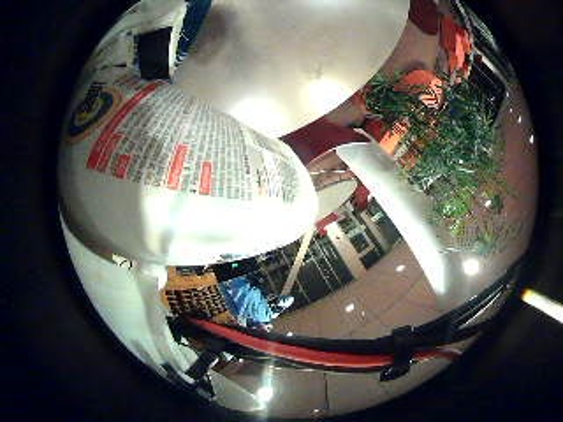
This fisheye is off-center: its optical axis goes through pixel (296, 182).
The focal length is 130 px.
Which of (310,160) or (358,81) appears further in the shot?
(310,160)

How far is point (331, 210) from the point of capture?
1.410 meters

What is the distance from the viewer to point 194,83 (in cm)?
15.4

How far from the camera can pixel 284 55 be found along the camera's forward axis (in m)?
0.193

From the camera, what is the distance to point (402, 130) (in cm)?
107.4

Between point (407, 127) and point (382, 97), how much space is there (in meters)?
0.364

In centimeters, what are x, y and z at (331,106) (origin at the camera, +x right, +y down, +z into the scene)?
(9.2, -19.6, 34.7)

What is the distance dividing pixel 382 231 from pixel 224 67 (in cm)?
508.2

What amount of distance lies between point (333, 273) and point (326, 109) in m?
4.838

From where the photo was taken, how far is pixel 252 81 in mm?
208

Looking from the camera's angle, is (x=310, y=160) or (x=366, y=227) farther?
(x=366, y=227)

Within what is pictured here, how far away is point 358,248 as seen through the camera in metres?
3.735

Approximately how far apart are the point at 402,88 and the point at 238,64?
2311mm

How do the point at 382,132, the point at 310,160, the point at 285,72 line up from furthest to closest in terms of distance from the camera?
the point at 382,132 > the point at 310,160 > the point at 285,72

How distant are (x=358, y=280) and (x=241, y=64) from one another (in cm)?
498.3

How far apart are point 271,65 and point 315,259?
4.897 meters

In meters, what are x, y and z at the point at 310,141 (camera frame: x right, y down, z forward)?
(0.046, -0.139, 0.537)

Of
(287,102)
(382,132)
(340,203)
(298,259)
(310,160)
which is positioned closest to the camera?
(287,102)

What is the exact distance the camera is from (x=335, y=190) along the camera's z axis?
3.159 ft

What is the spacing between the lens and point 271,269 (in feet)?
12.683

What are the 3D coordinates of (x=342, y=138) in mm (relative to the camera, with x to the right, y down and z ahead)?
(187, -162, 551)

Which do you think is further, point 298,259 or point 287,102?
point 298,259

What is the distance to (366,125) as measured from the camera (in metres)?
1.916
